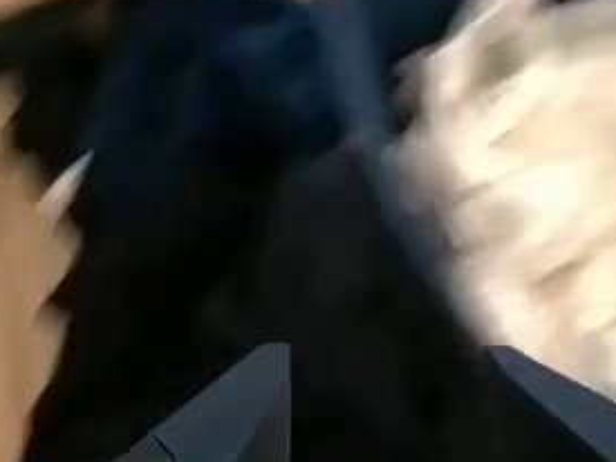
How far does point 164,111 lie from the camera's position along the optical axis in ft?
1.987

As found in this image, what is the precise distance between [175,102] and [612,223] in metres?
0.348

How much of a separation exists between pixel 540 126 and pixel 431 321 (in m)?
0.136

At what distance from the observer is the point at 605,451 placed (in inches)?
2.75

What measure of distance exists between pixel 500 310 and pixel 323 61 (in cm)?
29.4

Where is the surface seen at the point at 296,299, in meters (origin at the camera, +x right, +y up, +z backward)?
(-0.007, -0.042, -0.444)

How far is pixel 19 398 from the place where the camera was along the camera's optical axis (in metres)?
0.597

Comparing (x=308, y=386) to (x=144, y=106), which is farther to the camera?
(x=144, y=106)

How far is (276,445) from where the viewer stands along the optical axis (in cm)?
9.1

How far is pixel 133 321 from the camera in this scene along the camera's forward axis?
0.487 metres

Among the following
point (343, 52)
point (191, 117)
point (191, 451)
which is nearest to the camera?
point (191, 451)

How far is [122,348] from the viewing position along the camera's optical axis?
48.1cm

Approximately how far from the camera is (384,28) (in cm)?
50.9

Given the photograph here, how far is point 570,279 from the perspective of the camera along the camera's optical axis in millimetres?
406

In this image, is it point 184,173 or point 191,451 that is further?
point 184,173

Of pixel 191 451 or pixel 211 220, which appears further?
pixel 211 220

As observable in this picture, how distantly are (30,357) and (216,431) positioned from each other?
1.938ft

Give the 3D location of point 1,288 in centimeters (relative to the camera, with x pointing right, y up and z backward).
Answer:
(-27.5, -5.1, -65.1)

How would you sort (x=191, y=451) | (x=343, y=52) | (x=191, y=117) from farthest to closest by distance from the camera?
1. (x=191, y=117)
2. (x=343, y=52)
3. (x=191, y=451)

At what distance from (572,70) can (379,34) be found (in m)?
0.133

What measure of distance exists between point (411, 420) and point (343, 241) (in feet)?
0.364

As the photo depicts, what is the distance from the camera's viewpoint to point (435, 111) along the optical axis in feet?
1.526

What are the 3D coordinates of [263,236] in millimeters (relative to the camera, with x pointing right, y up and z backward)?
(-29, -4, -469)
